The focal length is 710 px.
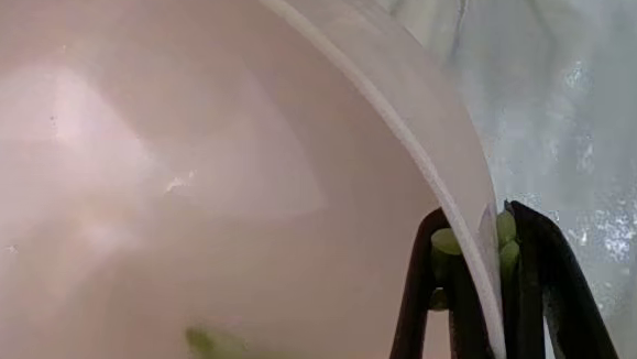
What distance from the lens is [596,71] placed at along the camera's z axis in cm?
33.0

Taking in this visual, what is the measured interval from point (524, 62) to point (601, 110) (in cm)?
4.4

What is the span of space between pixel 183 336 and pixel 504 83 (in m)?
0.214

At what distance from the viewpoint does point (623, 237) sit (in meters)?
0.334

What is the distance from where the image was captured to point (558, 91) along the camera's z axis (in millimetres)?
336

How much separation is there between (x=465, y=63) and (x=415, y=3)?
37 millimetres

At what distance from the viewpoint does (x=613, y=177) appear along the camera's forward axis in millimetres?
332

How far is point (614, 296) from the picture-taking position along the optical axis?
33.7cm

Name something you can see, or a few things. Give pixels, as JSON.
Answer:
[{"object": "bowl", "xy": [78, 222]}]

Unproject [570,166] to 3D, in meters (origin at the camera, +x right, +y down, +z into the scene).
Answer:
(0.123, -0.007, 0.338)

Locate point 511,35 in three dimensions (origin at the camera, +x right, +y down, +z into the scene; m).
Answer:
(0.093, -0.069, 0.341)

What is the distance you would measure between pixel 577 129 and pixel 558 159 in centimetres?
1.7

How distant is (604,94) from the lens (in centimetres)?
33.0

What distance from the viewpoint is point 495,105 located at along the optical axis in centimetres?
34.5

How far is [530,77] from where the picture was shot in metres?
0.340
